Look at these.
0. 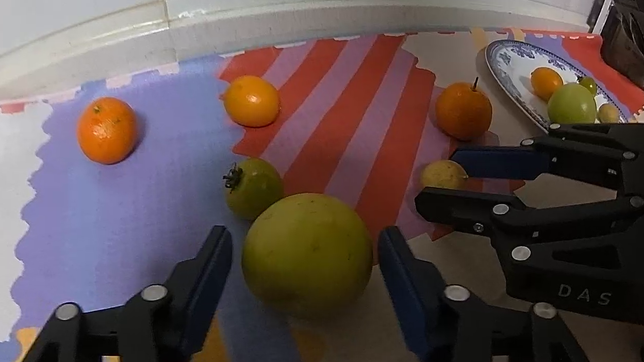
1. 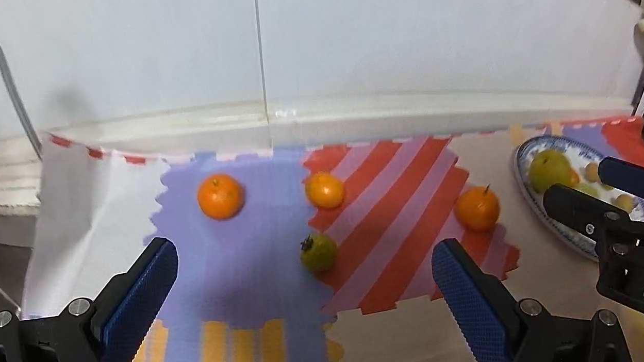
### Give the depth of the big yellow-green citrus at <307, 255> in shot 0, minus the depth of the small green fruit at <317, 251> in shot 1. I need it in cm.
-12.5 cm

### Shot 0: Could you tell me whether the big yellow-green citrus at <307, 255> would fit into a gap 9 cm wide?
yep

